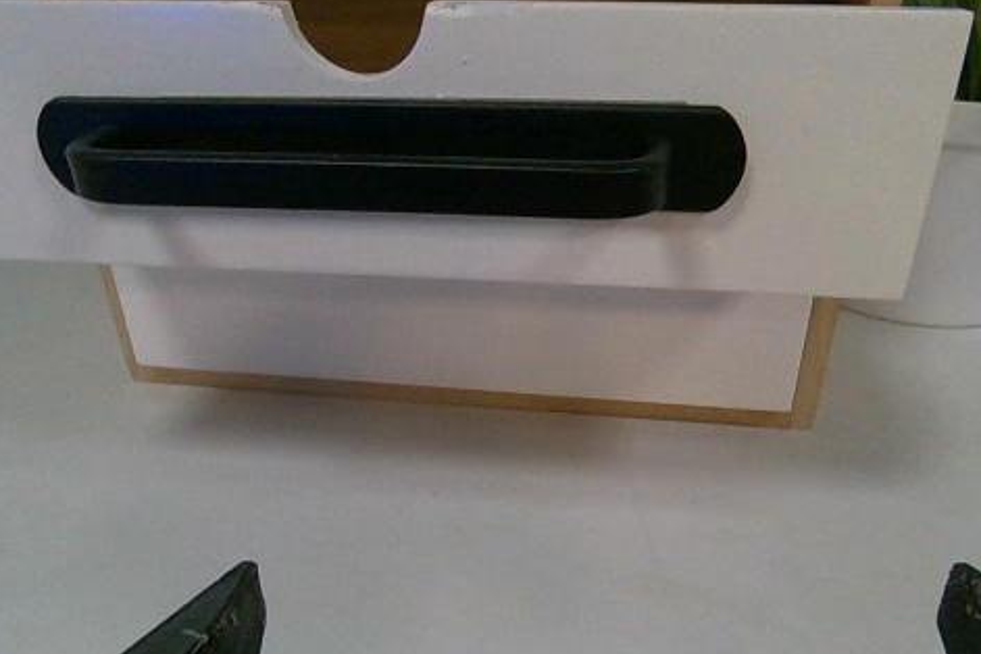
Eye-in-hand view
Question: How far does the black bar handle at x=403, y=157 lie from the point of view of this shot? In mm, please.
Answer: Roughly 223 mm

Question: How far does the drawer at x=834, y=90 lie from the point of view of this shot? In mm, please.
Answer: Roughly 220 mm

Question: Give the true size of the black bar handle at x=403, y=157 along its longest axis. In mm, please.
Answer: Roughly 211 mm

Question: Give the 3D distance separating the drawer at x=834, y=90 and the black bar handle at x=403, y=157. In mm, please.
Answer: Roughly 117 mm

